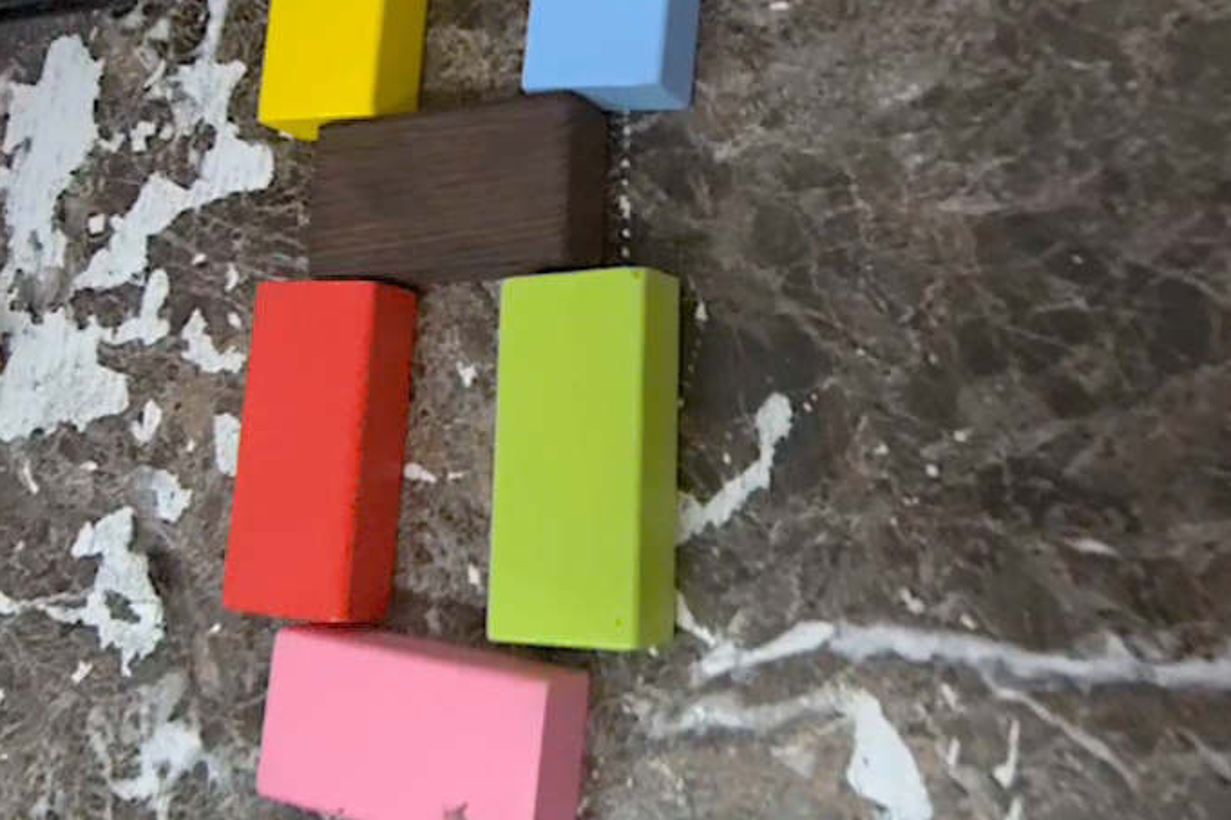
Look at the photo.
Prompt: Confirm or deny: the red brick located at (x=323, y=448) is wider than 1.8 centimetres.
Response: yes

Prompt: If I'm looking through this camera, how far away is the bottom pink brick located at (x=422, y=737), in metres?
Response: It's 0.214 metres away.

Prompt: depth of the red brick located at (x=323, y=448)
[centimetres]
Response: Roughly 23.3 centimetres from the viewpoint.

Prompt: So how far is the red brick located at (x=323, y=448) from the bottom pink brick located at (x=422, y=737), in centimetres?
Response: I'd say 5.4 centimetres.

